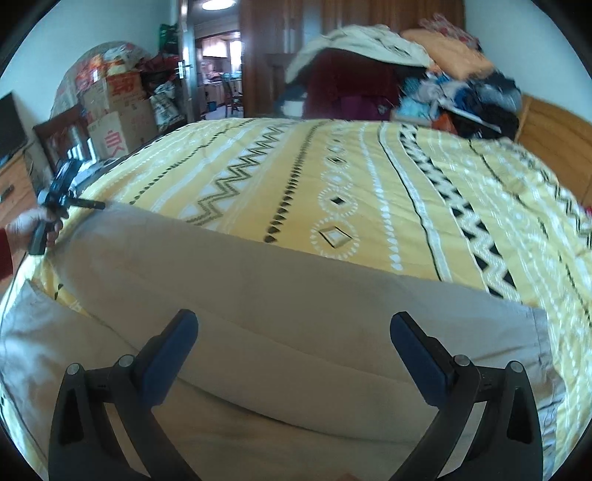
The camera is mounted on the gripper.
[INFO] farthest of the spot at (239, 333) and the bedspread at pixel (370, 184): the bedspread at pixel (370, 184)
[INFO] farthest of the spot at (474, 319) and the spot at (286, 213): the spot at (286, 213)
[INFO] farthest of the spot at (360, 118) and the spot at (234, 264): the spot at (360, 118)
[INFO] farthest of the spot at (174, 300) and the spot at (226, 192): the spot at (226, 192)
